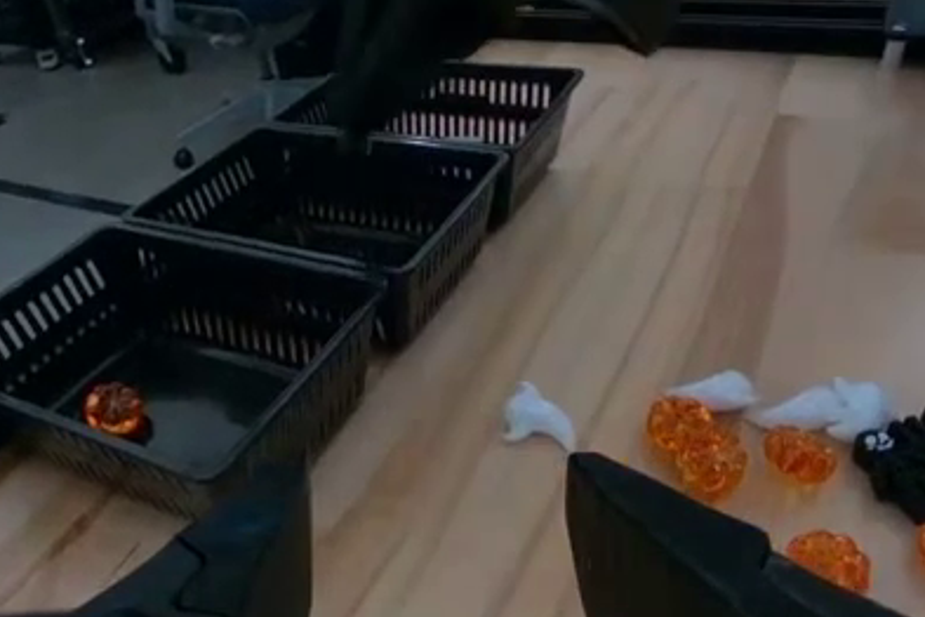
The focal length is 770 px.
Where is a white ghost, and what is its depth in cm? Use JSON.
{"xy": [535, 420], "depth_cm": 28.8}
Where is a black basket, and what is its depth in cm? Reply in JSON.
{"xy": [222, 326], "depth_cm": 34.7}
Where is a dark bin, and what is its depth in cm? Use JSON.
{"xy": [493, 104], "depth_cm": 46.0}
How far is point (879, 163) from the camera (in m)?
0.42
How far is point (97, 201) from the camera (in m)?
2.42
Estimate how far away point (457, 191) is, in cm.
38.3
